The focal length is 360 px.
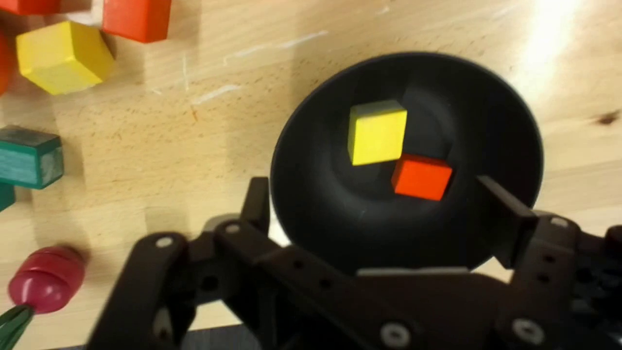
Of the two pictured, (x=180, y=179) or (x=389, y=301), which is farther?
(x=180, y=179)

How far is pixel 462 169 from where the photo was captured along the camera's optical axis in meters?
0.279

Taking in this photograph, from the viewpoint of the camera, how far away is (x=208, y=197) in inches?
12.26

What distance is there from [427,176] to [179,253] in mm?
212

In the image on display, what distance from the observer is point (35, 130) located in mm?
288

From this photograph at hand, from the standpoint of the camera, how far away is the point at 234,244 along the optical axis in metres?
0.105

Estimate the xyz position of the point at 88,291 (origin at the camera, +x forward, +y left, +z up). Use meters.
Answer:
(0.366, 0.229, -0.117)

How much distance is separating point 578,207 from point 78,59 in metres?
0.395

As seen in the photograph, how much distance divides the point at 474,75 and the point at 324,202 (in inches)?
5.62

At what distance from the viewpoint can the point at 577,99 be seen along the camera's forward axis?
26.3cm

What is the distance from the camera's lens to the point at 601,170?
0.288m

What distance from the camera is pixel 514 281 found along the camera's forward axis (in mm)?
81

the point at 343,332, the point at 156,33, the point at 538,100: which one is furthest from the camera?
the point at 538,100

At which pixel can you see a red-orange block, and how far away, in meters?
(421,181), 0.272 meters

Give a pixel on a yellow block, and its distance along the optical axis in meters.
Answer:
(379,135), 0.235 meters

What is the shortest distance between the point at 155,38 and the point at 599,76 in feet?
1.018

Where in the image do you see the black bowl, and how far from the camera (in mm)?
(311, 199), 279 mm

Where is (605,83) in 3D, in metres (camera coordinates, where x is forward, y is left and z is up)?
(0.258, -0.211, 0.067)

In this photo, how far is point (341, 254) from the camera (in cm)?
27.4

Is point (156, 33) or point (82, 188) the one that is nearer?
point (156, 33)
